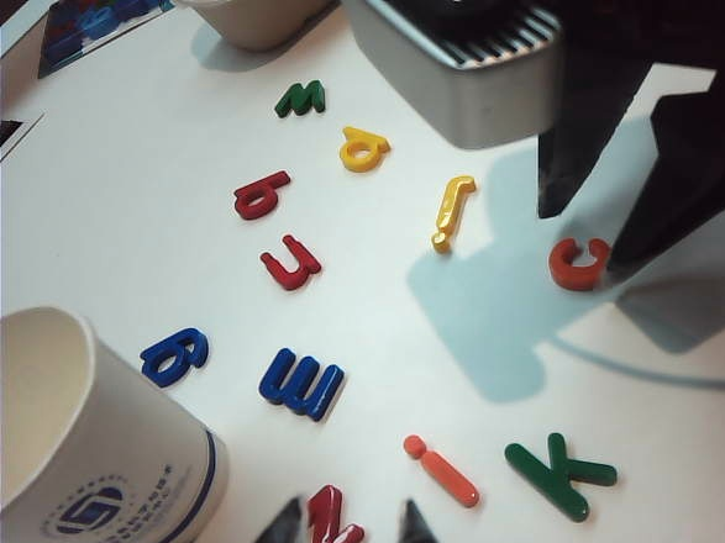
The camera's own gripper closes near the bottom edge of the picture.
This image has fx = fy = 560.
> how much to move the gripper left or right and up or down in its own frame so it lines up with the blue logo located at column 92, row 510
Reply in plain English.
The sideways and vertical offset from the gripper's axis to the blue logo located at column 92, row 510 is 83 millimeters to the left and 55 millimeters down.
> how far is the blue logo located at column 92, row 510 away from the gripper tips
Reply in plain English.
The separation between the fingertips and the blue logo located at column 92, row 510 measures 111 millimeters.
